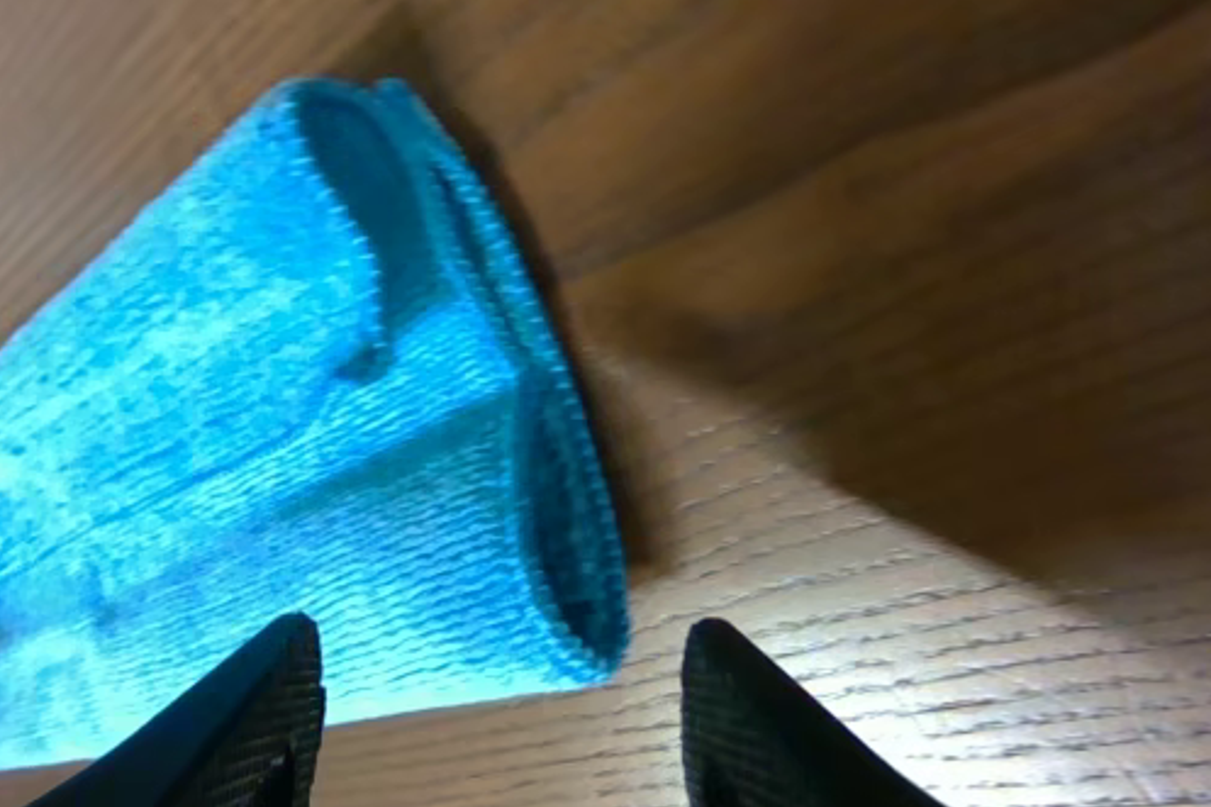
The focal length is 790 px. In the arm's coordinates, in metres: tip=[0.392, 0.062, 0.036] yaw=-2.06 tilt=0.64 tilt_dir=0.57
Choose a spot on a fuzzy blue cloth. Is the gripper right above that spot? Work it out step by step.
Fuzzy blue cloth: at (269, 435)
Going straight down, the gripper lands at: (615, 588)
Offset right in the image ≈ -0.071 m
Offset up in the image ≈ 0.018 m
Image right, in the arm's axes = (cos(yaw), sin(yaw)) = (cos(-2.06), sin(-2.06)) = (-0.470, -0.883)
Image up, in the arm's axes = (-sin(yaw), cos(yaw)) = (0.883, -0.470)
Move = offset right × image right + offset up × image up = -0.071 × (-0.470, -0.883) + 0.018 × (0.883, -0.470) = (0.049, 0.054) m
New position = tip + move = (0.392, 0.062) + (0.049, 0.054) = (0.441, 0.116) m
Length of the move = √(0.049² + 0.054²) = 0.073 m
Lined up (within 0.02 m)? 0.073 ≥ 0.02, so no
